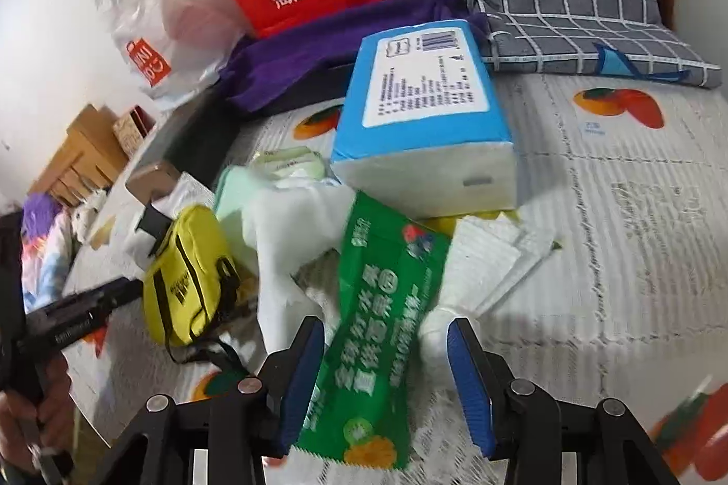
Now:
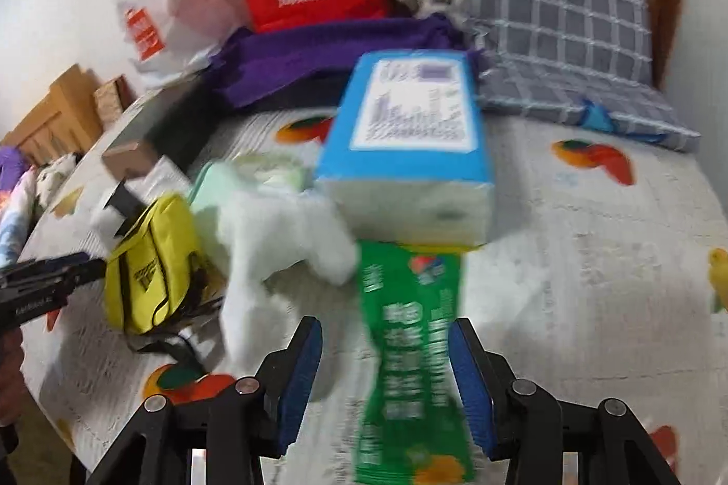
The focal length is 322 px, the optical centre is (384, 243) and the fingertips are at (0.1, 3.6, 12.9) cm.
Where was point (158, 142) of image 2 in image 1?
[178, 159]
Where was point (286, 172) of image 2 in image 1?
[307, 165]
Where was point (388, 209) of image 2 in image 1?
[411, 184]
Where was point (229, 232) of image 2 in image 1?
[253, 231]
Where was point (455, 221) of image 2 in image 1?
[482, 186]
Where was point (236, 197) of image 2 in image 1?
[257, 196]
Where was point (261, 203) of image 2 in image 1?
[280, 197]
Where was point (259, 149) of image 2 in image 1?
[279, 148]
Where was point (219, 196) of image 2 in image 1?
[240, 199]
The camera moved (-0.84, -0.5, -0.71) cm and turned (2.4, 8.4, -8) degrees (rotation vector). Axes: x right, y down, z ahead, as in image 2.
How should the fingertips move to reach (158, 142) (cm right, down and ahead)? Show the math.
Match in image 1: (178, 159)
Lens distortion: too large to triangulate
Depth: about 21.8 cm
Right of the camera: about -19.6 cm
Down from the camera: about -8.8 cm
Offset = (right, down, depth) - fingertips = (-19.6, -8.8, 21.8) - (0.1, 3.6, 12.9) = (-19.7, -12.4, 8.9) cm
Would the fingertips close on that exact spot? no
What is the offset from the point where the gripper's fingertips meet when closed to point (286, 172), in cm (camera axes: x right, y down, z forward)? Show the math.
Match in image 1: (307, 165)
Lens distortion: too large to triangulate
Depth: about 20.8 cm
Right of the camera: about -6.7 cm
Down from the camera: about -4.8 cm
Offset = (right, down, depth) - fingertips = (-6.7, -4.8, 20.8) - (0.1, 3.6, 12.9) = (-6.8, -8.4, 7.9) cm
Would the fingertips close on that exact spot? no
